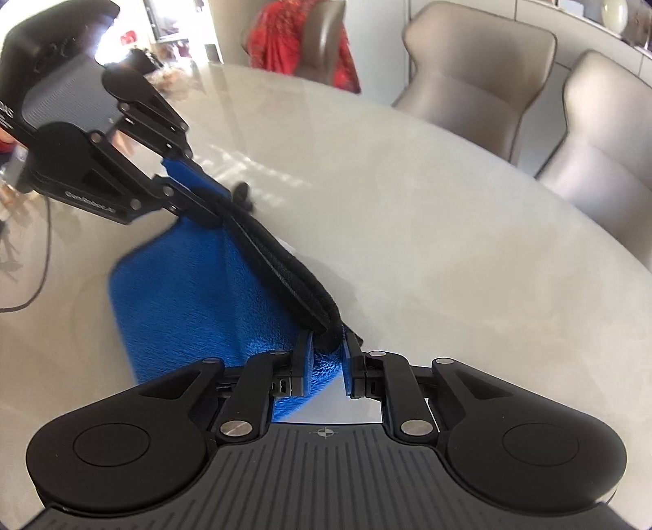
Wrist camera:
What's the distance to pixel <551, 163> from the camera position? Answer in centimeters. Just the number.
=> 61.3
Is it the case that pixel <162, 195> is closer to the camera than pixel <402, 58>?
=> Yep.
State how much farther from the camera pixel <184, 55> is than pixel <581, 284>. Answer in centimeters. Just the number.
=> 270.3
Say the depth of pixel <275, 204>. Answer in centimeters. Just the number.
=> 27.6
